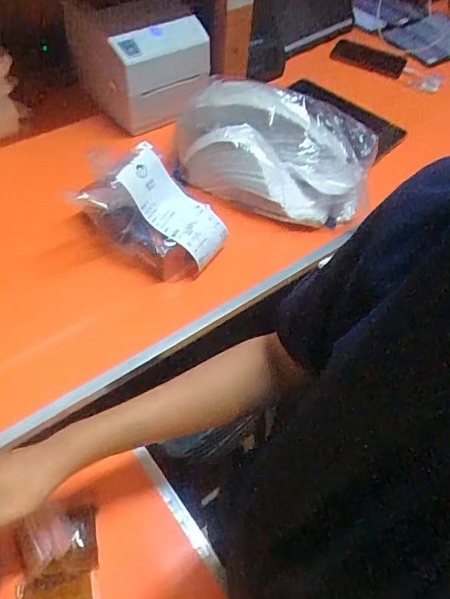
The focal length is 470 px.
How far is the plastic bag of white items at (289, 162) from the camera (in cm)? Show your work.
Opposite edges: (177, 122), (366, 180)
Real size ~ 31.6 cm
Size in the image = sqrt((366 - 177)**2 + (180 - 122)**2) = 198 px
Distance from the camera = focal length * real size / size in the image = 470 * 31.6 / 198 = 75.0 cm
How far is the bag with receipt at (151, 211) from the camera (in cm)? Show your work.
Opposite edges: (104, 169), (201, 271)
Real size ~ 19.8 cm
Size in the image = sqrt((201 - 104)**2 + (271 - 169)**2) = 141 px
Distance from the camera = focal length * real size / size in the image = 470 * 19.8 / 141 = 66.0 cm
